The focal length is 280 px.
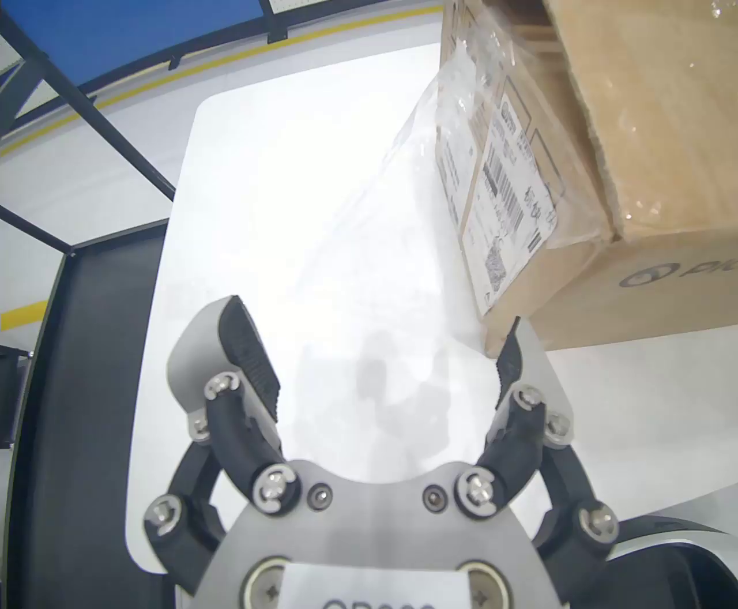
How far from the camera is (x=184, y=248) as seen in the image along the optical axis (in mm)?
303

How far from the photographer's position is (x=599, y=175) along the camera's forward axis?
0.083 meters

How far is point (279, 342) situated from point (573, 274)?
22.2cm

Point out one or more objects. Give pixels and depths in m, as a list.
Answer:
- label (507, 202): 0.139 m

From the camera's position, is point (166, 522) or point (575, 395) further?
point (575, 395)

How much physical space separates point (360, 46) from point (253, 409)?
2156mm

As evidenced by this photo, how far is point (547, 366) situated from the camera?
0.095 meters

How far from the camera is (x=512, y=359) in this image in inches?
4.06

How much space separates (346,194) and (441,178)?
0.103 meters

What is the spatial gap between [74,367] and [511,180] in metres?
0.798

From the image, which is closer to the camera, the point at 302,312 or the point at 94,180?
the point at 302,312

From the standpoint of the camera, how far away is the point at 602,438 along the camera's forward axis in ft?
0.607

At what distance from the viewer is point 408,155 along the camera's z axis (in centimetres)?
31.0

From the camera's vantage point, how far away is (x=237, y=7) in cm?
154.6

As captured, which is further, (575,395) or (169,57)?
(169,57)

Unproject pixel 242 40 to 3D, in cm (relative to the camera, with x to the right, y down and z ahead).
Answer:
(-91.9, -180.3, 175.9)

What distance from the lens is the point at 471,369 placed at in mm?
217

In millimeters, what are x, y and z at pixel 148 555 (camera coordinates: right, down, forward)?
(-177, 195, 193)
